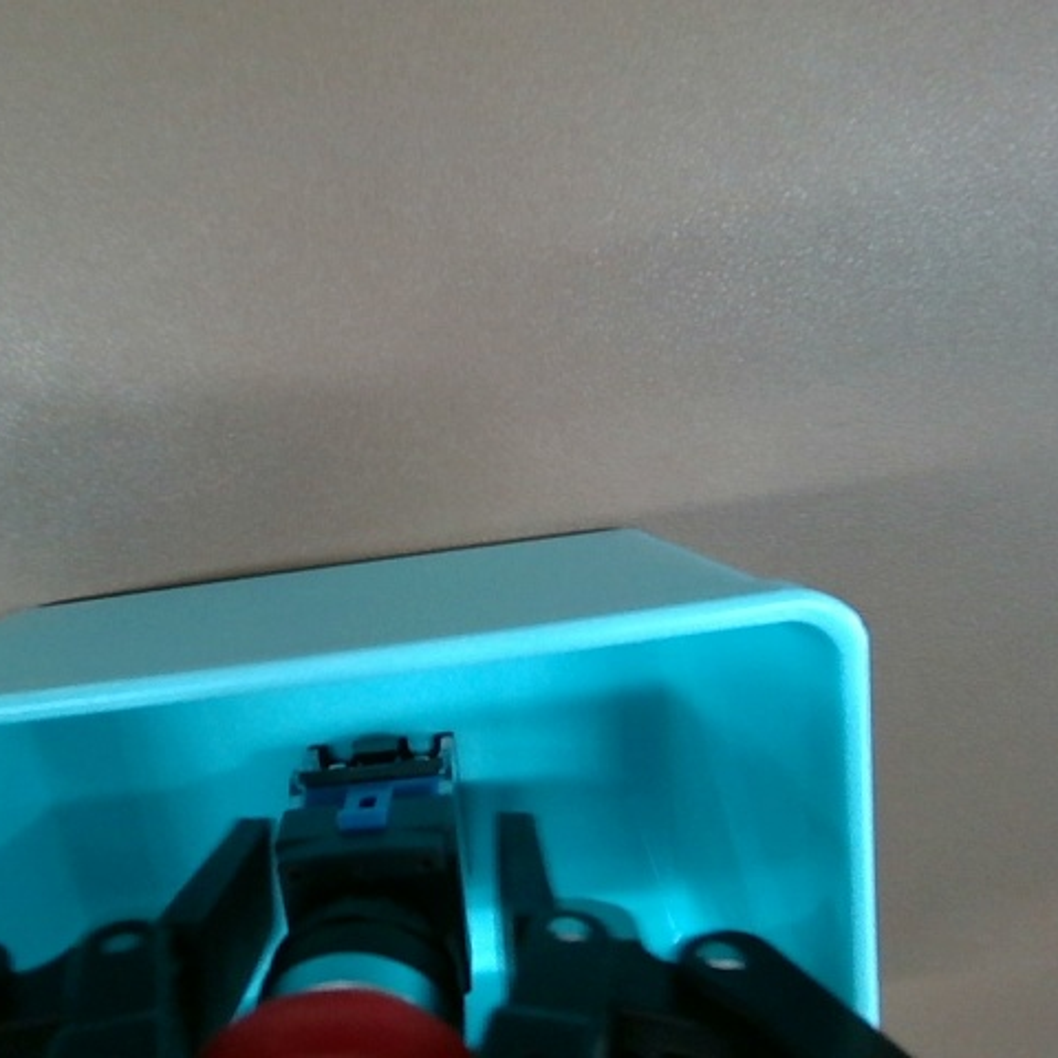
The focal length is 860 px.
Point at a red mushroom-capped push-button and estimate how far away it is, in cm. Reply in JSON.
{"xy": [351, 1017], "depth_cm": 9.6}
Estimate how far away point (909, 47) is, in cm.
14.4
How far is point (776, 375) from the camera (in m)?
0.156
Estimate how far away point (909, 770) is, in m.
0.174
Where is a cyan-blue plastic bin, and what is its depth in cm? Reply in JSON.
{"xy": [763, 728], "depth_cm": 12.0}
